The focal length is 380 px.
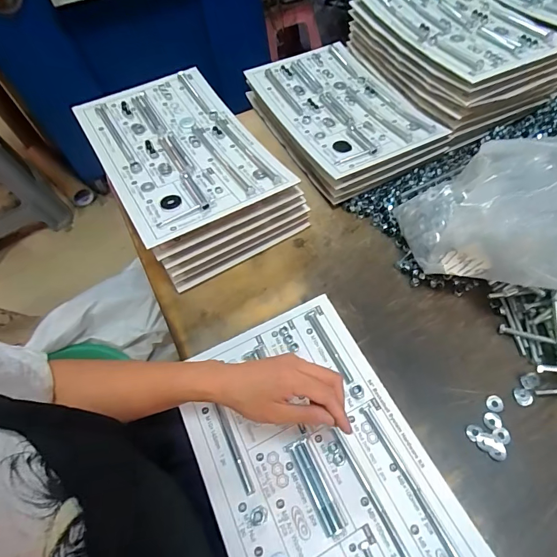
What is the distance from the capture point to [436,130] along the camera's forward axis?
0.655 metres

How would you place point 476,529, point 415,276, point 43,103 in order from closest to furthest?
point 476,529 → point 415,276 → point 43,103

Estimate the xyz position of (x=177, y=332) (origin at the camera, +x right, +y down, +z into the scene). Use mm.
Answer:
(-142, 77, 575)

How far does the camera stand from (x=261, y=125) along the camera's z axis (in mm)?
849

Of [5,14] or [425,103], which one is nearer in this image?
[425,103]

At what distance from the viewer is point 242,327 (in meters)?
0.565

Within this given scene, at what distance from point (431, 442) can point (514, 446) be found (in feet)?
0.315

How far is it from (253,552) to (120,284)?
984mm

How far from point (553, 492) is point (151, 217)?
610mm

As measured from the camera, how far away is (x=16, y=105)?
1781 millimetres

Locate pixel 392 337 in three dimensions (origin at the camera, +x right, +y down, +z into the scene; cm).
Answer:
(16.3, 8.3, 53.7)

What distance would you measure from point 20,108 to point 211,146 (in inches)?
61.77

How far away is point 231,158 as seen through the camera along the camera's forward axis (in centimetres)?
65.3

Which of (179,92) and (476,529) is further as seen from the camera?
(179,92)

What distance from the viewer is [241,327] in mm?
564

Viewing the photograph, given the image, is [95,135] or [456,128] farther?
[95,135]

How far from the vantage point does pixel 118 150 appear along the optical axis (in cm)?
67.8

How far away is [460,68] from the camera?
62.4 centimetres

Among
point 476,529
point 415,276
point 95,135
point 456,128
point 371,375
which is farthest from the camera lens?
point 95,135

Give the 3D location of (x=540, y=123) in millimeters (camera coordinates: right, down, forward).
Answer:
(506, -298, 685)

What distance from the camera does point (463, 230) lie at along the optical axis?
0.499m

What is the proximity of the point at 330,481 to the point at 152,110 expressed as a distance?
684 millimetres

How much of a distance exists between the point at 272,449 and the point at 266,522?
0.074m
